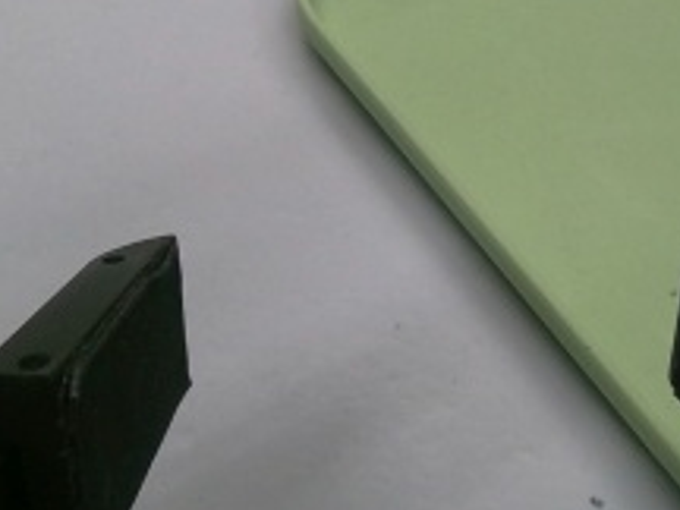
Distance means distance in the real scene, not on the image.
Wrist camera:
Measure the spot at pixel [640, 464] to the spot at pixel [432, 357], straight line. No need to be exact. 52 millimeters
Estimate the distance between the camera and the spot at pixel [612, 275]. No need to be exact. 167 millimeters
Give me the depth of the spot at pixel [300, 111]. No need to be exact. 194 millimeters
How far is the spot at pixel [672, 432] from me, looking through this camera? No need to be exact. 145 millimeters
Say the depth of the spot at pixel [640, 464]. No need to be exact. 150 millimeters
Distance of the spot at pixel [165, 385] from the lens? No need to be exact. 92 millimeters
Compute the depth of the spot at pixel [483, 369] in camera coordinates. No need to be exact. 159 millimeters
